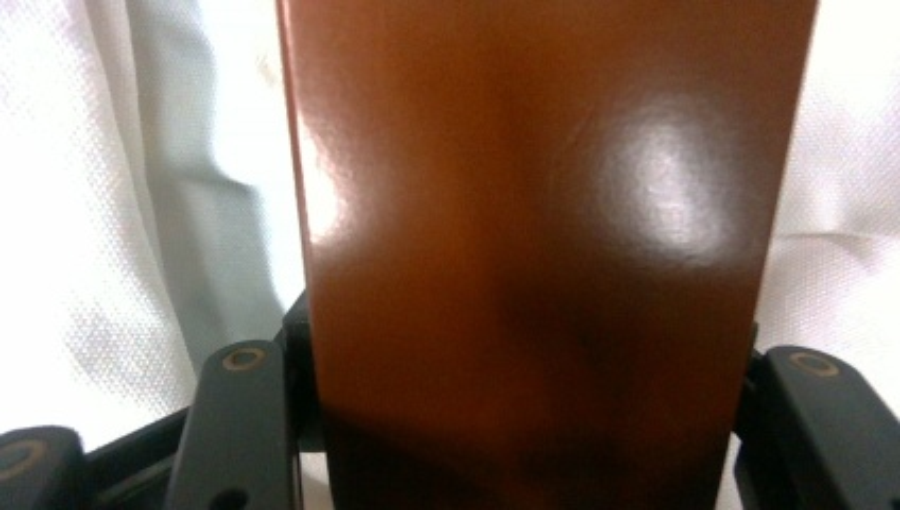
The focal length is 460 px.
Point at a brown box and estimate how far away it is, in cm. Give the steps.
Location: (542, 245)
Endpoints: (304, 255), (765, 255)
Size in the image = 765 - 304 = 461 px
Actual size ≈ 5.8 cm
Depth = focal length · actual size / size in the image = 460 · 5.8 / 461 = 5.8 cm
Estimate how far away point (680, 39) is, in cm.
4.9
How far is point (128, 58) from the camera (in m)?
0.088
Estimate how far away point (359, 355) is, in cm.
6.4
